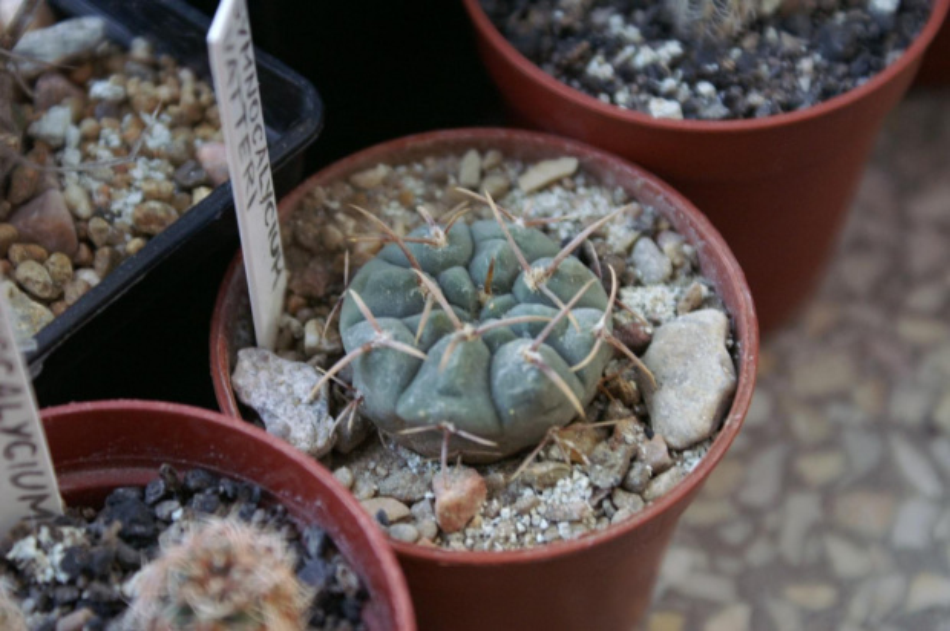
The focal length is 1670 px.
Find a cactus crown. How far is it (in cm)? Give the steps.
Location: (474, 336)
Edges: (327, 372), (609, 317)
Size in the image = √((609 − 327)² + (372 − 317)²) = 287 px
True size ≈ 4.3 cm
Distance = focal length × true size / size in the image = 1670 × 4.3 / 287 = 25.0 cm
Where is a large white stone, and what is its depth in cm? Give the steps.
Location: (690, 377)
Edges: (681, 447), (701, 310)
Size in the image = √((701 − 681)² + (447 − 310)²) = 138 px
True size ≈ 2.2 cm
Distance = focal length × true size / size in the image = 1670 × 2.2 / 138 = 26.6 cm
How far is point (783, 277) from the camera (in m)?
0.339
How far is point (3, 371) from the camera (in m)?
0.214
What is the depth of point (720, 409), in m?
0.260
